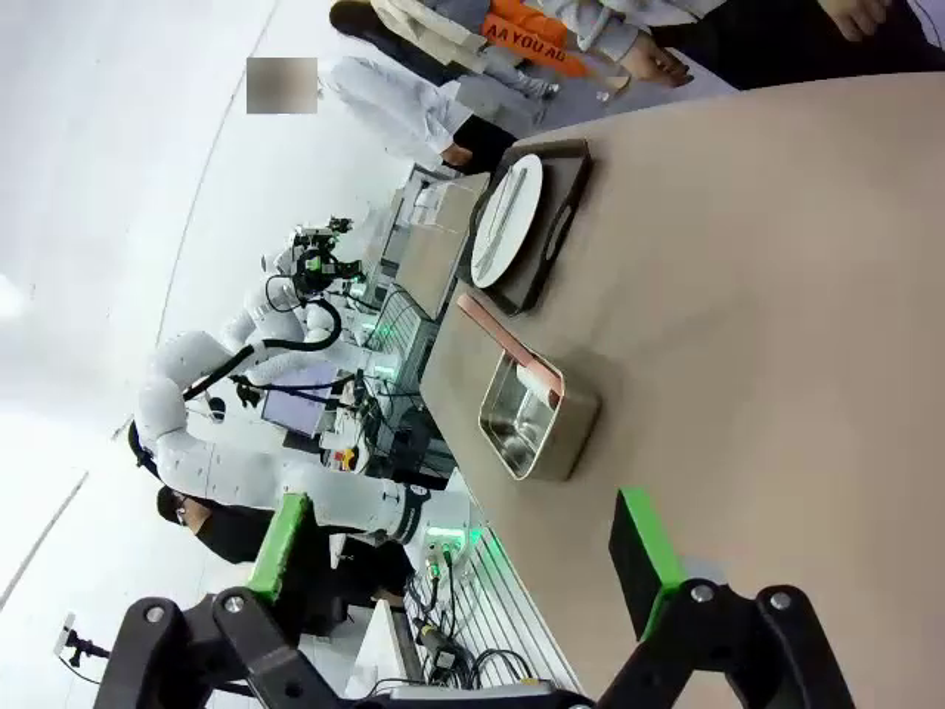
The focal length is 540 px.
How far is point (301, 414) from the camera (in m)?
3.110
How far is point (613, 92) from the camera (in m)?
2.732
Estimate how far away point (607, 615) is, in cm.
44.0
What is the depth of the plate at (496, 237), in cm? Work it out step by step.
Real size ≈ 26.3 cm
Opposite edges: (478, 287), (533, 154)
Size in the image = sqrt((533 - 478)^2 + (287 - 154)^2) = 144 px
Depth = focal length * real size / size in the image = 540 * 26.3 / 144 = 98.6 cm
